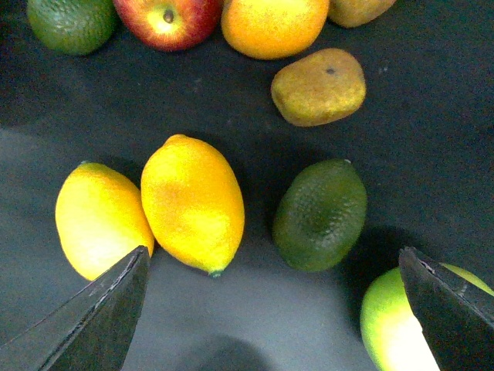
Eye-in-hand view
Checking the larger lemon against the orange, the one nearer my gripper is the larger lemon.
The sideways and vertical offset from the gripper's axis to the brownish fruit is 4.3 centimetres to the right and 2.3 centimetres up.
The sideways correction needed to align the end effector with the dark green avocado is 3.7 centimetres to the right.
